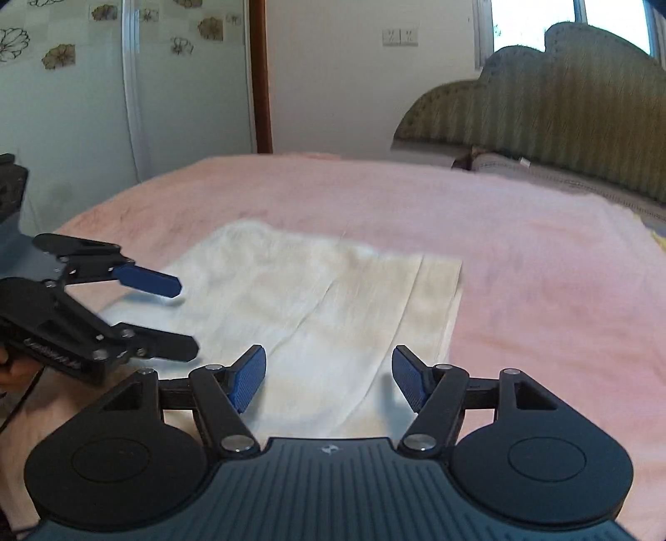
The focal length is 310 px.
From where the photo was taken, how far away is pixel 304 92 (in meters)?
1.391

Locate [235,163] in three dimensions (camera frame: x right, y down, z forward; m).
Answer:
(-0.255, -0.308, 0.771)

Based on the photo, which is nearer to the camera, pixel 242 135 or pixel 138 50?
pixel 138 50

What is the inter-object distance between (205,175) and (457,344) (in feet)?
2.272

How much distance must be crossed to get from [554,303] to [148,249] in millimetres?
483

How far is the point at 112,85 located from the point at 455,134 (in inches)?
54.32

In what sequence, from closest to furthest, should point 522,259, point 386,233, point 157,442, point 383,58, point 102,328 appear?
point 157,442 < point 102,328 < point 522,259 < point 386,233 < point 383,58

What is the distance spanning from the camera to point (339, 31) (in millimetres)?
1154

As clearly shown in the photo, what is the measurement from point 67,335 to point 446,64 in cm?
152.0

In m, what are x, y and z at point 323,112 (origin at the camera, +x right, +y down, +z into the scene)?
(-0.038, -0.840, 1.422)

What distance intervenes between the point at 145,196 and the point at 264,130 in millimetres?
1140

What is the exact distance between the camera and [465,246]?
34.8 centimetres

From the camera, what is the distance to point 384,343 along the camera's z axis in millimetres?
214

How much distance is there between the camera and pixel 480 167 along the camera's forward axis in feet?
3.143

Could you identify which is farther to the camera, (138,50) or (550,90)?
(550,90)

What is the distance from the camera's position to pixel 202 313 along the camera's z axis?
9.63 inches

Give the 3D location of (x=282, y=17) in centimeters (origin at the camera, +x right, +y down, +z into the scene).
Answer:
(-25.2, -136.5, 118.6)

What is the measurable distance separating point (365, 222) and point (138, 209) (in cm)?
43.9

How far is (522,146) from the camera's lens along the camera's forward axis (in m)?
1.084

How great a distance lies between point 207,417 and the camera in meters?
0.066

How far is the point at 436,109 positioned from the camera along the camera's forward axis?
117.7 centimetres

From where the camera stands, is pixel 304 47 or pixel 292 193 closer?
pixel 292 193

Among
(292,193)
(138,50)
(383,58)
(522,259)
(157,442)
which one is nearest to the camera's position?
(157,442)
